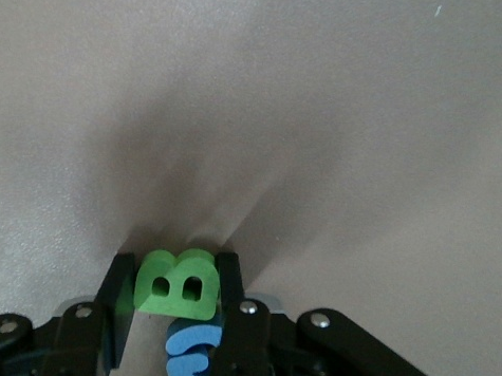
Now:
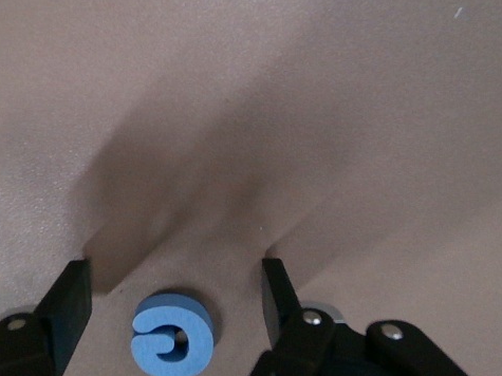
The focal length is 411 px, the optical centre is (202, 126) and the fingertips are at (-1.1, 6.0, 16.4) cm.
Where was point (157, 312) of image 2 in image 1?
[188, 332]
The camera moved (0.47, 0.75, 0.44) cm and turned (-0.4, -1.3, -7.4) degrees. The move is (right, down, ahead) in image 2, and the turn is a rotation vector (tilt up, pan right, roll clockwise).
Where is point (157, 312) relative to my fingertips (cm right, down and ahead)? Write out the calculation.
Same point in image 1: (188, 332)
Lens distortion: small
Without the rotation = (188, 332) rotated by (0.4, 1.3, 7.4) degrees = (171, 325)
Disparity in x = 171 - 157 = 14 px
Pixels from centre = 171 - 202 = -31 px
Depth = (focal length * move right - pixels from centre * move ahead) / disparity = (411 * 0.47 - (-31) * 0.44) / 14 = (193.17 - (-13.64)) / 14 = 206.81 / 14 = 14.8 cm
Right of the camera = (x - centre x) * depth / focal length = (157 - 202) * 14.8 / 411 = -1.6 cm
Down from the camera = (y - centre y) * depth / focal length = (312 - 126) * 14.8 / 411 = 6.7 cm
From the fingertips = (right, down, depth) - fingertips = (-1.6, 6.7, 14.8) - (-1.1, 6.0, 16.4) = (-0.5, 0.7, -1.6) cm
Would closing now pinch that exact spot? yes
